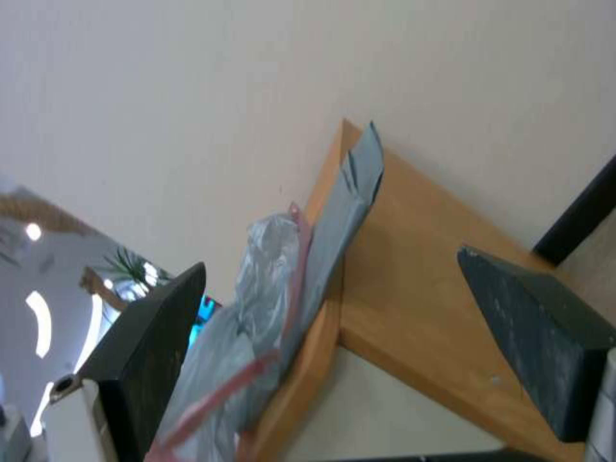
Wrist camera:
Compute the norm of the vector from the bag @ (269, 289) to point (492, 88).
Approx. 43.2 cm.

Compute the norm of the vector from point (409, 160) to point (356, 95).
Approx. 12.5 cm.

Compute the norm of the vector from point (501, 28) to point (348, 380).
Approx. 44.8 cm.

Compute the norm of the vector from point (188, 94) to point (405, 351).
Approx. 47.0 cm.

